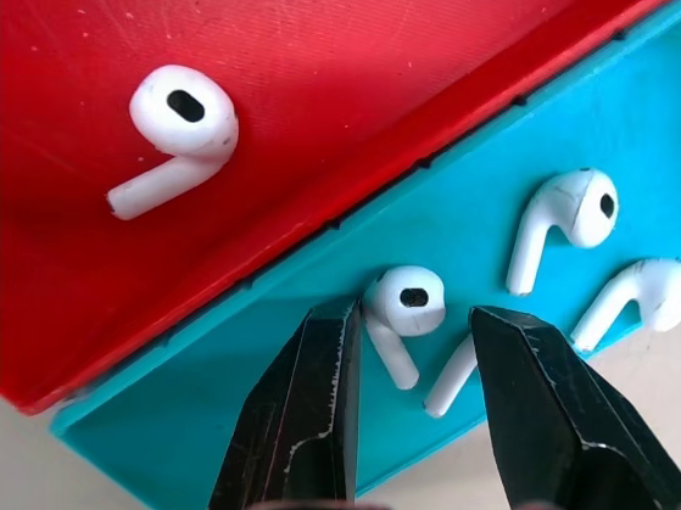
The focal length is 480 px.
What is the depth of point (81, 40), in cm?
8.2
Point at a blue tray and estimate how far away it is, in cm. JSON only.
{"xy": [673, 108], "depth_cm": 10.1}
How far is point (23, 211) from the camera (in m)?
0.089
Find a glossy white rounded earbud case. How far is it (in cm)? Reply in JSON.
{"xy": [183, 112], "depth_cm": 7.8}
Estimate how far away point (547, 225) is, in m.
0.101
